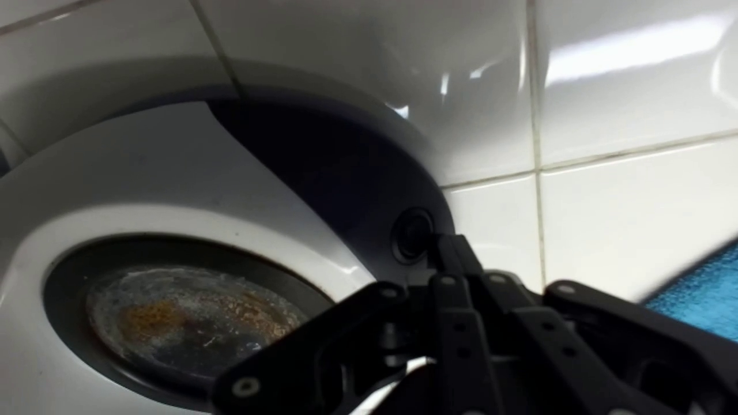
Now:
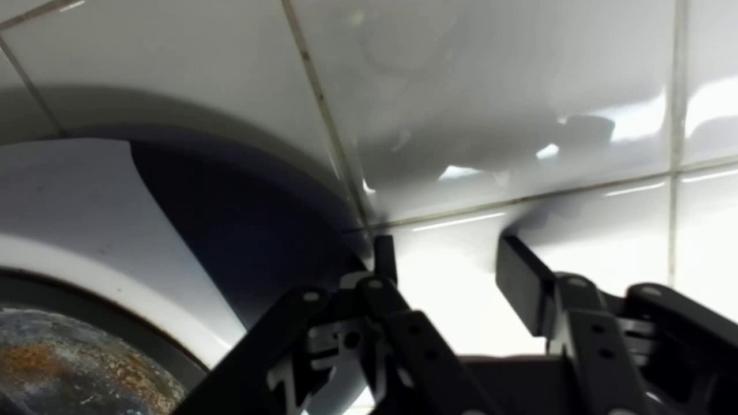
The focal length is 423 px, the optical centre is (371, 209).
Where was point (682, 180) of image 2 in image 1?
[544, 174]
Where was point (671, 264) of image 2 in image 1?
[540, 234]
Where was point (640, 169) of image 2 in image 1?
[512, 166]
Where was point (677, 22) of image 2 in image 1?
[531, 60]
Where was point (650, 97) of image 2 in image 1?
[515, 114]
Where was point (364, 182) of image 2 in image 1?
hidden
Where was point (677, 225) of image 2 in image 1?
[542, 206]
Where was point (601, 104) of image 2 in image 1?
[478, 119]
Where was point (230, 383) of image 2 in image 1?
on the gripper
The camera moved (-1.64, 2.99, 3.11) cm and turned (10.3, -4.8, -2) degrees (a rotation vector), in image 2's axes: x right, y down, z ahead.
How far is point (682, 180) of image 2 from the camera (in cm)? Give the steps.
In image 1: (544, 174)
Lens distortion: small
Corrected for the turn = (544, 174) rotated by (-10.3, 4.8, 2) degrees = (587, 257)
Parallax in x = 587 − 682 = -95 px
Pixels from centre = 587 − 371 = 216 px
Depth = (focal length × move right − pixels from centre × move ahead) ÷ parallax = (423 × (-1.64) − 216 × 3.11) ÷ (-95) = (-693.72 − 671.76) ÷ (-95) = -1365.48 ÷ (-95) = 14.4 cm
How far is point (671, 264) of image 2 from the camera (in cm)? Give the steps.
In image 1: (540, 234)
Lens distortion: small
Corrected for the turn = (540, 234) rotated by (-10.3, 4.8, 2) degrees = (586, 322)
Parallax in x = 586 − 671 = -85 px
Pixels from centre = 586 − 371 = 215 px
Depth = (focal length × move right − pixels from centre × move ahead) ÷ parallax = (423 × (-1.64) − 215 × 3.11) ÷ (-85) = (-693.72 − 668.65) ÷ (-85) = -1362.37 ÷ (-85) = 16.0 cm
